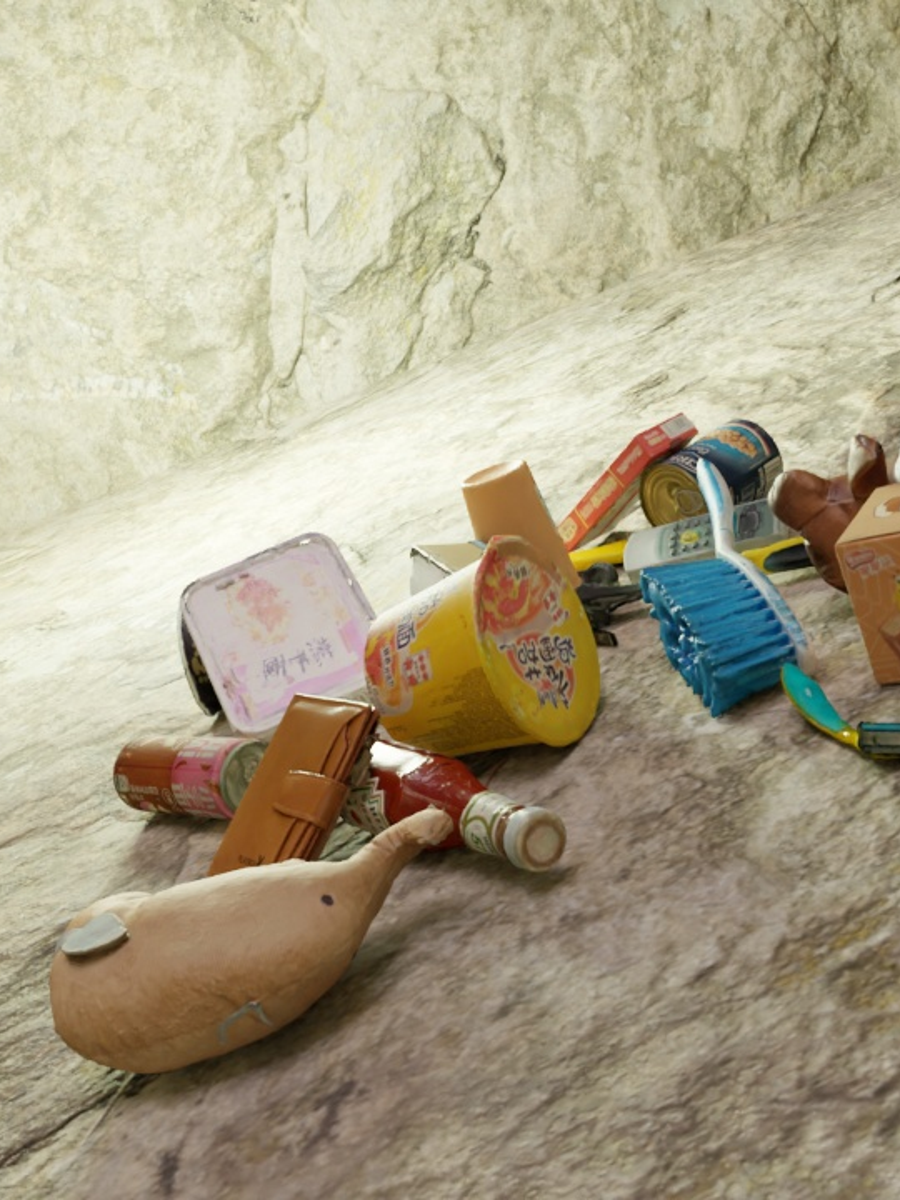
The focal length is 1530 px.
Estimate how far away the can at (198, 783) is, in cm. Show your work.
Edge pixels: (113, 768), (252, 778)
True size ≈ 10.1 cm
Size in the image = √((252 - 113)² + (778 - 768)²) = 139 px
Depth = focal length · true size / size in the image = 1530 · 10.1 / 139 = 111.2 cm
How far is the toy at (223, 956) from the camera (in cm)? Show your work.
Edge pixels: (58, 943), (445, 836)
True size ≈ 21.0 cm
Size in the image = √((445 - 58)² + (943 - 836)²) = 402 px
Depth = focal length · true size / size in the image = 1530 · 21.0 / 402 = 79.9 cm
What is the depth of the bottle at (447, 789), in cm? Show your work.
Edge pixels: (355, 782), (567, 836)
True size ≈ 12.8 cm
Size in the image = √((567 - 355)² + (836 - 782)²) = 219 px
Depth = focal length · true size / size in the image = 1530 · 12.8 / 219 = 89.4 cm
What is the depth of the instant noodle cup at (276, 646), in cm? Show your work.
Edge pixels: (188, 677), (369, 601)
True size ≈ 15.6 cm
Size in the image = √((369 - 188)² + (677 - 601)²) = 196 px
Depth = focal length · true size / size in the image = 1530 · 15.6 / 196 = 121.8 cm
